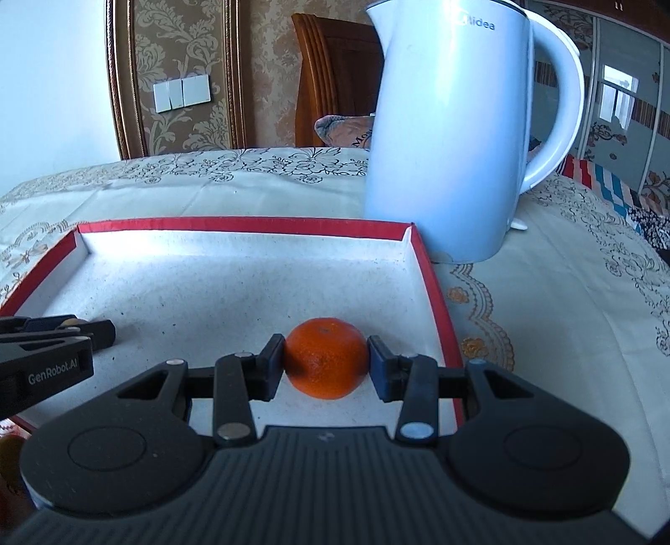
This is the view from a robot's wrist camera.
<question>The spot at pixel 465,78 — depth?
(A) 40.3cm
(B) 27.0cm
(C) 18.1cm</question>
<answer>(C) 18.1cm</answer>
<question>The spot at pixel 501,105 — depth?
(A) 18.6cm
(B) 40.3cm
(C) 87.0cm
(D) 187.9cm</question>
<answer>(A) 18.6cm</answer>
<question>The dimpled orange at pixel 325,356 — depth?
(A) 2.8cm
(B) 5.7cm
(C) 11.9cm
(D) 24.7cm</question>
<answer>(C) 11.9cm</answer>
